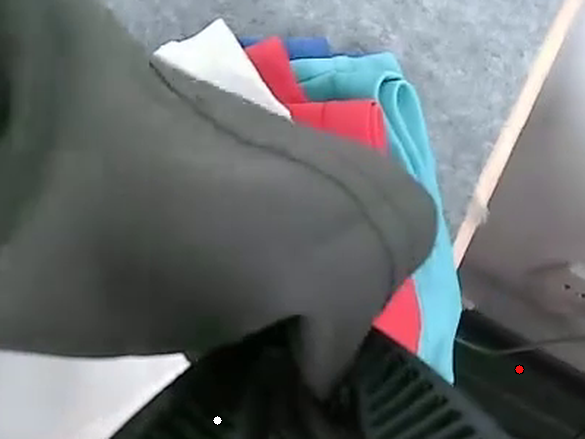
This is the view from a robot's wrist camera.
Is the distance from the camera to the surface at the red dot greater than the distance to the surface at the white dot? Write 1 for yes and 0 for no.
1

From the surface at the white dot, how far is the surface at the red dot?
Approximately 123.0 cm.

